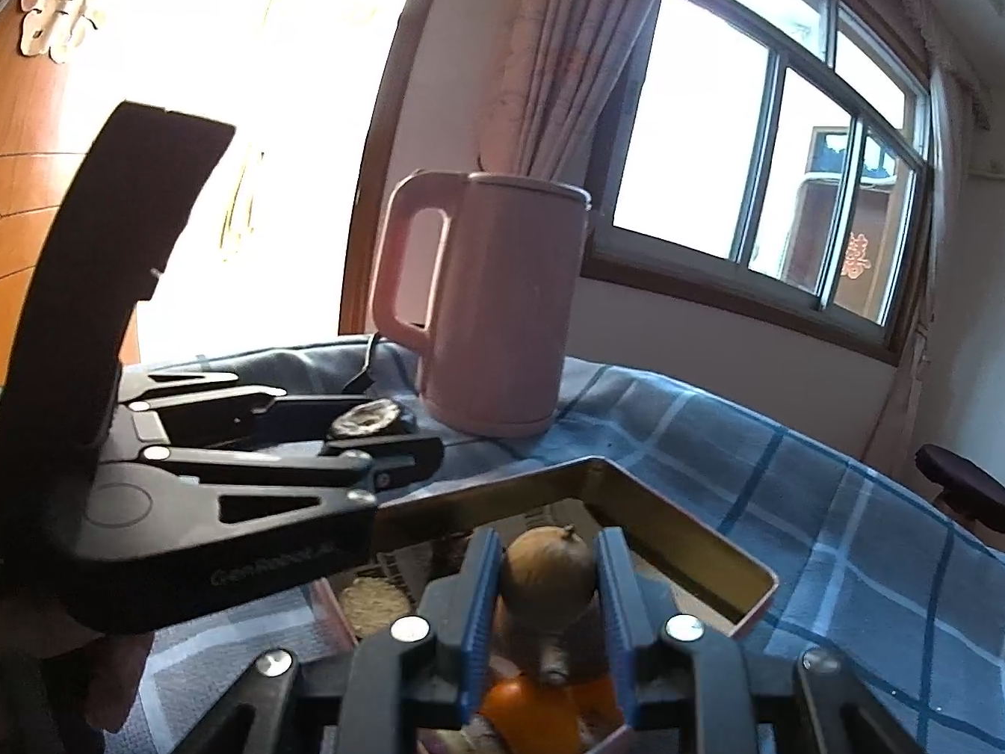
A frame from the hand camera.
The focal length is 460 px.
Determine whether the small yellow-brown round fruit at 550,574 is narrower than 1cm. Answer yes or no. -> No
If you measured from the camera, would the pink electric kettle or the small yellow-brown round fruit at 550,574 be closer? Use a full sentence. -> The pink electric kettle and the small yellow-brown round fruit at 550,574 differ in depth, and the closer of them is the small yellow-brown round fruit.
